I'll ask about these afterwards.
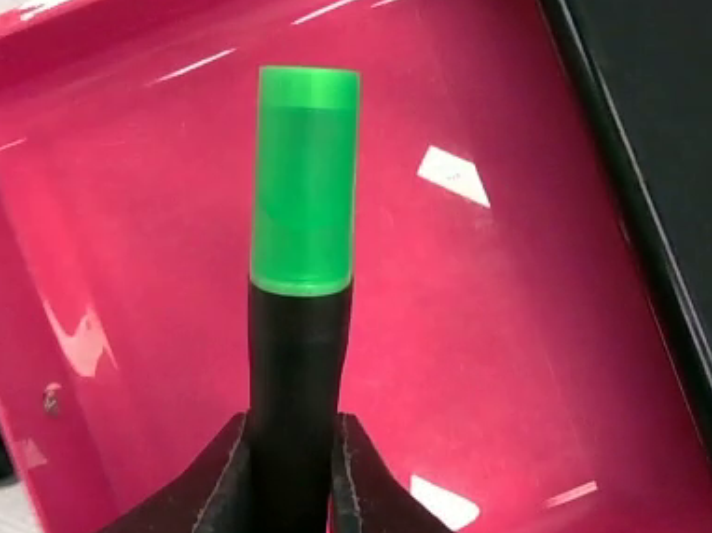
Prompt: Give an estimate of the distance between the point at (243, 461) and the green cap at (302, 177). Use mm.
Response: 44 millimetres.

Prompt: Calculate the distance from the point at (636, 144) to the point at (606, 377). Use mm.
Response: 65 millimetres.

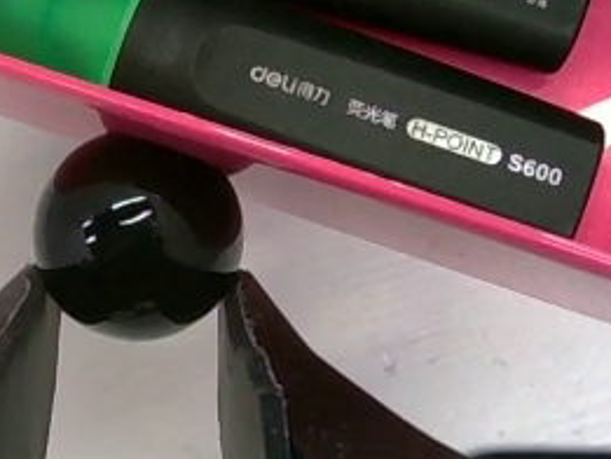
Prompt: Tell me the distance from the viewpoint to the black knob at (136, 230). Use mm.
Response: 124 millimetres.

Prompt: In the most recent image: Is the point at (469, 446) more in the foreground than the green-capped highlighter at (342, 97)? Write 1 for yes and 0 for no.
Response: 0

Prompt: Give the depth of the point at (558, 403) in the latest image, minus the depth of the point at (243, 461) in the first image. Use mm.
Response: 169 millimetres.

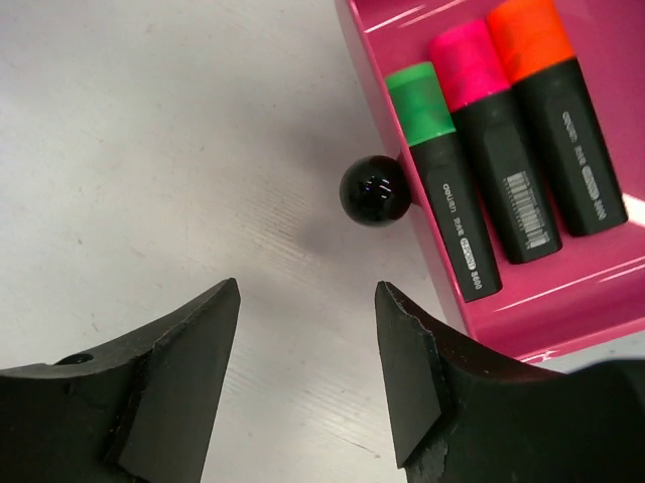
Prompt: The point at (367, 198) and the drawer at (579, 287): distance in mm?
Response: 107 millimetres.

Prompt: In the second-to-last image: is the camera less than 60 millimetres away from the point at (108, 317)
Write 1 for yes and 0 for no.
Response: 0

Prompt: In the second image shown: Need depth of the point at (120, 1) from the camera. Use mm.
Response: 130 millimetres.

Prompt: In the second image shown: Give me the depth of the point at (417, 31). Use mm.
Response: 142 millimetres.

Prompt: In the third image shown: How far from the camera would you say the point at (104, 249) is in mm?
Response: 257 millimetres.

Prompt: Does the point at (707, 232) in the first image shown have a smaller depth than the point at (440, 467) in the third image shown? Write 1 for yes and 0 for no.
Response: 0

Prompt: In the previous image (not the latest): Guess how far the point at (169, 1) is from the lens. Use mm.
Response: 131 millimetres.

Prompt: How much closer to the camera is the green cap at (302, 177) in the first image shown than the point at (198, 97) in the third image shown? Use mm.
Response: 167 millimetres.

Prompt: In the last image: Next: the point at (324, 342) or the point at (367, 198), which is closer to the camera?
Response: The point at (367, 198).

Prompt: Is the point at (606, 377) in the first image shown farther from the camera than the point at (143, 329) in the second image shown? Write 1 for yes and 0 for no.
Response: 1

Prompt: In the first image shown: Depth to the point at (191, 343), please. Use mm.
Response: 187 millimetres.

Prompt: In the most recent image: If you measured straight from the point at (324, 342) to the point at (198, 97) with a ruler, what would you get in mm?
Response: 191 millimetres.

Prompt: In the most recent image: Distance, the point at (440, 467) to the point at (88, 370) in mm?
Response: 67 millimetres.

